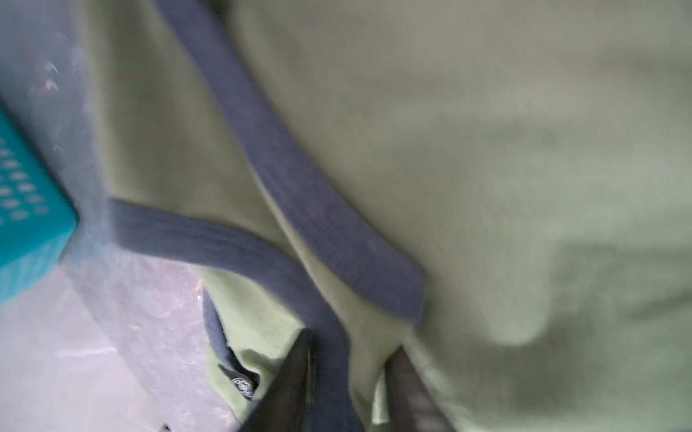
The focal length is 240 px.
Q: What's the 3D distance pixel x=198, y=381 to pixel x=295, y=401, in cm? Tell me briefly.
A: Around 25.8 cm.
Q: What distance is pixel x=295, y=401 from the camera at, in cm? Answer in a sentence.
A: It's roughly 7.2 cm from the lens.
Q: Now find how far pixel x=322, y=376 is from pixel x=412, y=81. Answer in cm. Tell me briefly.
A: About 9.6 cm.
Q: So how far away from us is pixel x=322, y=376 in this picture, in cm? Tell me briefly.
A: Estimated at 8.7 cm.
